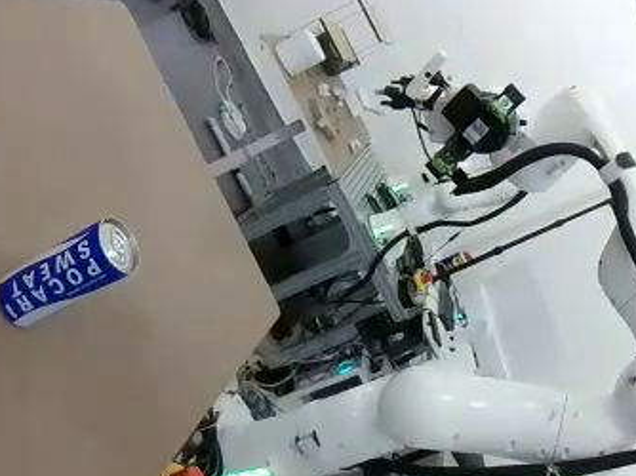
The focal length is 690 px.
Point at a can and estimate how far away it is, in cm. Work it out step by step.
Position in the image: (92, 257)
Edges: (54, 247), (79, 297)
Size in pixels = sqrt((79 - 54)**2 + (297 - 247)**2) = 56 px
Physical size ~ 4.8 cm
Distance = focal length * physical size / size in pixels = 690 * 4.8 / 56 = 59.1 cm
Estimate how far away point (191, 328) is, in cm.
88.2
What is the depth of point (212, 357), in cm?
90.5
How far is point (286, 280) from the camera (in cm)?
285.9
